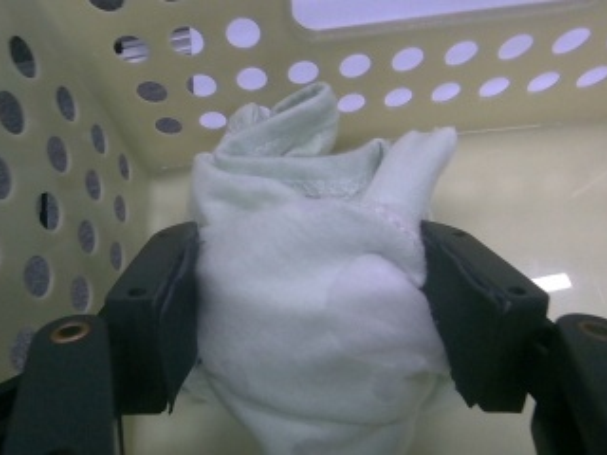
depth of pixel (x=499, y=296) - 0.070 metres
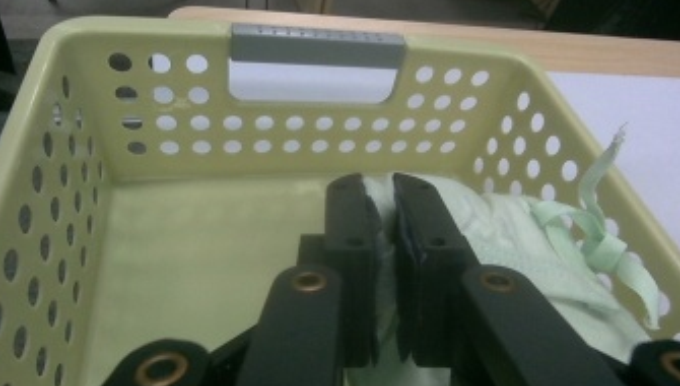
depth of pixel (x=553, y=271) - 0.106 metres
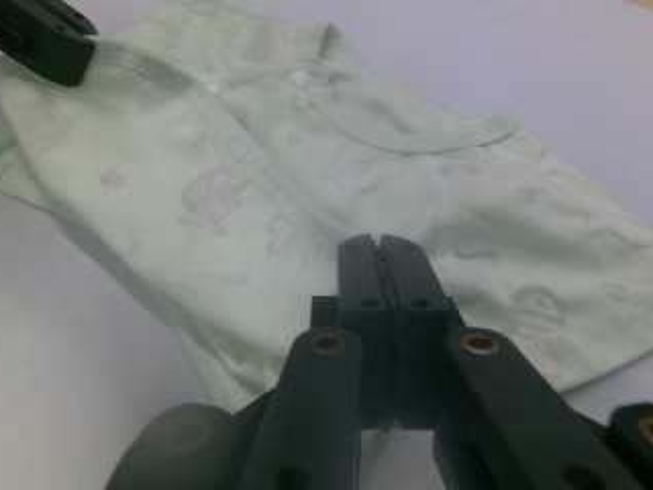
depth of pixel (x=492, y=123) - 0.204 metres
